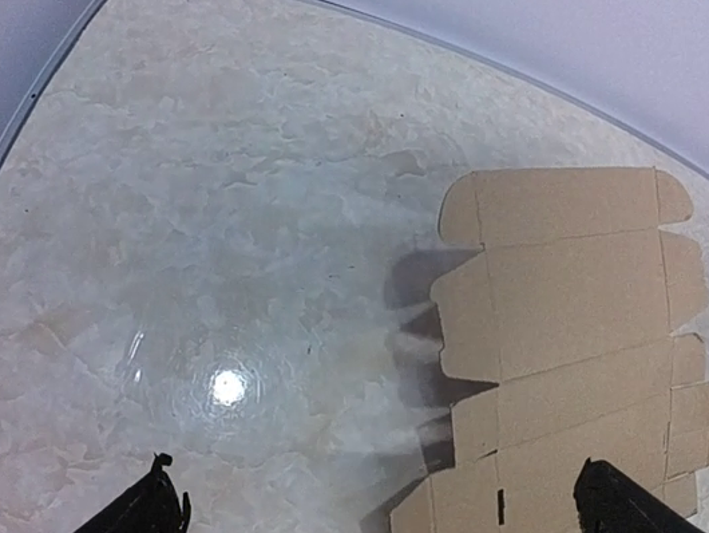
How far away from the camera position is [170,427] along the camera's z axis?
273mm

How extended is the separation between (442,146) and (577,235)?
0.189 metres

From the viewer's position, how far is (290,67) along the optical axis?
420mm

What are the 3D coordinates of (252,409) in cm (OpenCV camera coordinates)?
(-6.7, 9.3, 29.5)

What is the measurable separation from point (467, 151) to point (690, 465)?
1.182ft

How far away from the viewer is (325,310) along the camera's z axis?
1.106 ft

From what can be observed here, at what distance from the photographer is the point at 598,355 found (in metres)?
0.284

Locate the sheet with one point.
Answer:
(571, 303)

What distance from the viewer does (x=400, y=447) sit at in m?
0.313

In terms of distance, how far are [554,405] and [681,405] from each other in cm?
13.5

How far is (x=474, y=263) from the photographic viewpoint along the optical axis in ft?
0.912

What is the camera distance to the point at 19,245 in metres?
0.281

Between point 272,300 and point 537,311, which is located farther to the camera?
point 272,300

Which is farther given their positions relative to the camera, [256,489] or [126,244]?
[126,244]

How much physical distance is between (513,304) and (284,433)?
0.167 m

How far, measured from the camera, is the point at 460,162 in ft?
1.434

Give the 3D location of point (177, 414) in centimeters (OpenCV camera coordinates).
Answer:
(-11.3, 9.4, 27.7)

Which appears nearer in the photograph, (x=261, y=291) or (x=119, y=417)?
(x=119, y=417)
